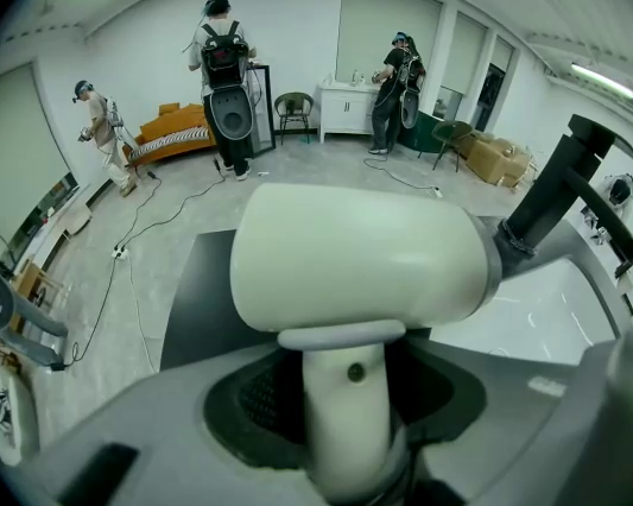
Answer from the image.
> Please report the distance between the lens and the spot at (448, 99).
From where the picture was taken, the spot at (448, 99) is about 2.37 metres away.
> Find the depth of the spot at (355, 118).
The spot at (355, 118) lies at roughly 2.23 metres from the camera.
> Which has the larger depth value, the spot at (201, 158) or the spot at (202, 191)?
Comparing how far the spot at (201, 158) and the spot at (202, 191) are from the camera, the farther is the spot at (201, 158).
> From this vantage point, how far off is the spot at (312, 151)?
The estimated depth of the spot at (312, 151) from the camera is 2.24 metres.
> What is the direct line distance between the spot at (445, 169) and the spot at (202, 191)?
Taking depth into account, the spot at (445, 169) and the spot at (202, 191) are 3.14 metres apart.
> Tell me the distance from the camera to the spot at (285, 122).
The distance from the camera to the spot at (285, 122) is 2.46 metres.
